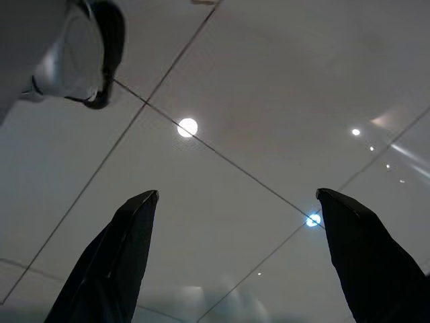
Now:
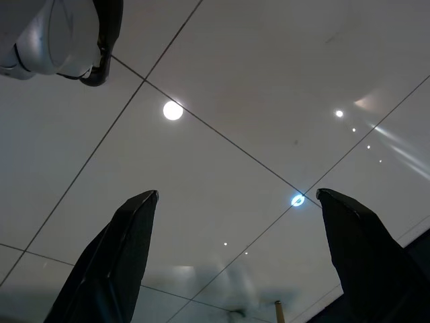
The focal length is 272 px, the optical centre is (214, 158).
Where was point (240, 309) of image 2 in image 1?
out of view
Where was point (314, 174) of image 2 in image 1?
hidden
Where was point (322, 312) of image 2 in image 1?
out of view
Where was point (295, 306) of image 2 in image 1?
out of view
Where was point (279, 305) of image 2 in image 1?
out of view
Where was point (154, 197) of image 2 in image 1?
on the gripper
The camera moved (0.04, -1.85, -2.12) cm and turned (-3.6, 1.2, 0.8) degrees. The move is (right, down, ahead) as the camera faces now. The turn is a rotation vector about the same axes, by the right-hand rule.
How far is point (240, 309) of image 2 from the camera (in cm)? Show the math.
Same point in image 1: out of view, so can't triangulate
Depth ≈ 93.9 cm
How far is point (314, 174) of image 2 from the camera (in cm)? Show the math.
Same point in image 1: hidden, so can't triangulate
Depth ≈ 74.3 cm
